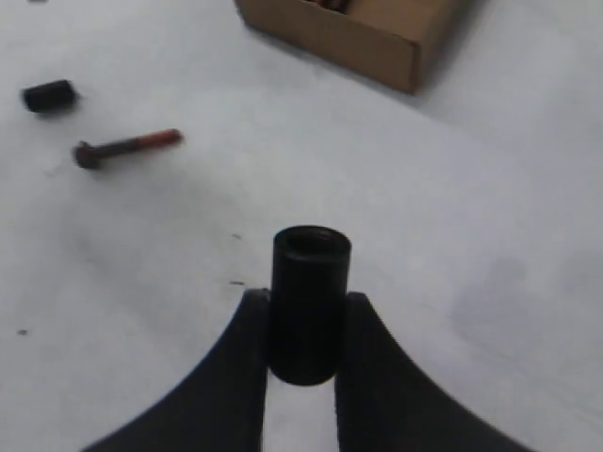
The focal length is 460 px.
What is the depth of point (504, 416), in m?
0.243
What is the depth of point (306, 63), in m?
0.341
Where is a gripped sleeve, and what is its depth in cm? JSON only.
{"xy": [310, 291], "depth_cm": 10.3}
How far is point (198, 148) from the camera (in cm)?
32.6
